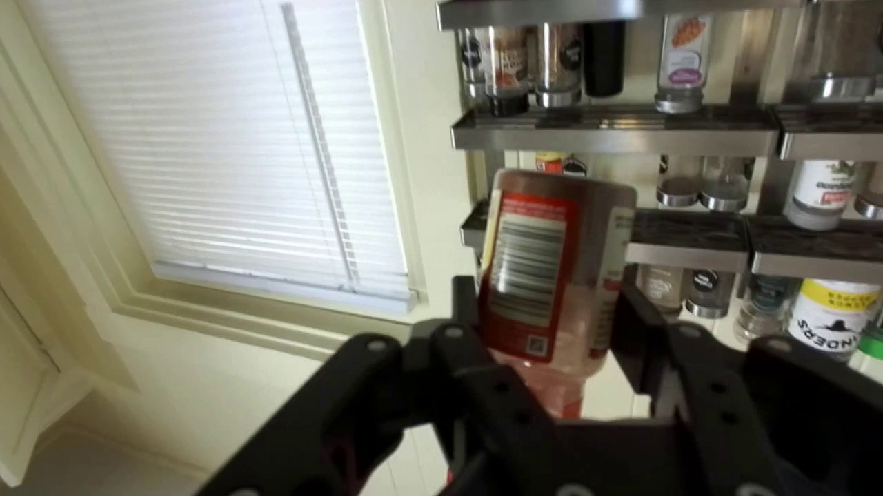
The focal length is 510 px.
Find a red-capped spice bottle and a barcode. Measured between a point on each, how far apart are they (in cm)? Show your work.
Red-capped spice bottle: pixel (551, 255), depth ≈ 14.2 cm
Barcode: pixel (528, 269), depth ≈ 14.4 cm
Offset across the image ≈ 0.7 cm
Depth offset = 14.4 − 14.2 = 0.2 cm
Straight-line distance = √(offset across the image² + depth offset²) = √(0.7² + 0.2²) = 0.7 cm
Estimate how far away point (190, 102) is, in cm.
90.9
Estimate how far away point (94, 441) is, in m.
1.709
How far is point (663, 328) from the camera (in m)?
0.127
